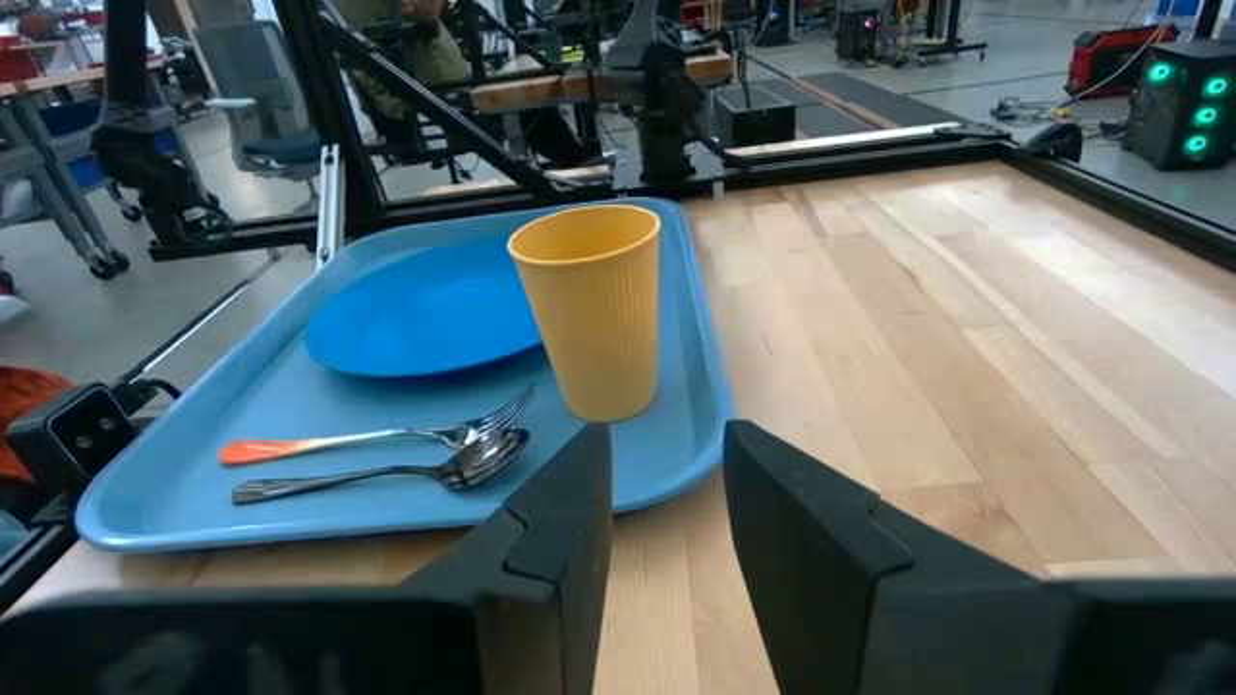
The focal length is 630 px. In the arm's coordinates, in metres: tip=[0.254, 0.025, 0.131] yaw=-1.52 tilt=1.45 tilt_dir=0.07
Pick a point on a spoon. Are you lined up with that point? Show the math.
Spoon: pixel (481, 462)
Where the gripper would land, going straight down: below the image
Offset right in the image ≈ -0.097 m
Offset up in the image ≈ 0.169 m
Image right, in the arm's axes = (cos(yaw), sin(yaw)) = (cos(-1.52), sin(-1.52)) = (0.051, -0.999)
Image up, in the arm's axes = (-sin(yaw), cos(yaw)) = (0.999, 0.051)
Move = offset right × image right + offset up × image up = -0.097 × (0.051, -0.999) + 0.169 × (0.999, 0.051) = (0.164, 0.106) m
Target = tip + move = (0.254, 0.025) + (0.164, 0.106) = (0.418, 0.131) m
Length of the move = √(0.164² + 0.106²) = 0.195 m
Lined up (within 0.02 m)? 0.195 ≥ 0.02, so no
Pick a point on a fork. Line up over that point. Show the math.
Fork: pixel (296, 446)
Where the gripper would land, going straight down: below the image
Offset right in the image ≈ -0.219 m
Offset up in the image ≈ 0.212 m
Image right, in the arm's axes = (cos(yaw), sin(yaw)) = (cos(-1.52), sin(-1.52)) = (0.051, -0.999)
Image up, in the arm's axes = (-sin(yaw), cos(yaw)) = (0.999, 0.051)
Move = offset right × image right + offset up × image up = -0.219 × (0.051, -0.999) + 0.212 × (0.999, 0.051) = (0.201, 0.230) m
Target = tip + move = (0.254, 0.025) + (0.201, 0.230) = (0.455, 0.255) m
Length of the move = √(0.201² + 0.230²) = 0.305 m
Lined up already (within 0.02 m)? 0.305 ≥ 0.02, so no
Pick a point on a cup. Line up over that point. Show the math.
Cup: pixel (589, 311)
Where the gripper would land, going straight down: below the image
Offset right in the image ≈ -0.032 m
Offset up in the image ≈ 0.201 m
Image right, in the arm's axes = (cos(yaw), sin(yaw)) = (cos(-1.52), sin(-1.52)) = (0.051, -0.999)
Image up, in the arm's axes = (-sin(yaw), cos(yaw)) = (0.999, 0.051)
Move = offset right × image right + offset up × image up = -0.032 × (0.051, -0.999) + 0.201 × (0.999, 0.051) = (0.199, 0.042) m
Target = tip + move = (0.254, 0.025) + (0.199, 0.042) = (0.453, 0.067) m
Length of the move = √(0.199² + 0.042²) = 0.203 m
Lined up already (within 0.02 m)? 0.203 ≥ 0.02, so no
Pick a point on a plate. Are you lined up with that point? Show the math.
Plate: pixel (435, 319)
Where the gripper would land, going straight down: below the image
Offset right in the image ≈ -0.178 m
Offset up in the image ≈ 0.378 m
Image right, in the arm's axes = (cos(yaw), sin(yaw)) = (cos(-1.52), sin(-1.52)) = (0.051, -0.999)
Image up, in the arm's axes = (-sin(yaw), cos(yaw)) = (0.999, 0.051)
Move = offset right × image right + offset up × image up = -0.178 × (0.051, -0.999) + 0.378 × (0.999, 0.051) = (0.369, 0.197) m
Target = tip + move = (0.254, 0.025) + (0.369, 0.197) = (0.623, 0.222) m
Length of the move = √(0.369² + 0.197²) = 0.418 m
Lined up (within 0.02 m)? 0.418 ≥ 0.02, so no
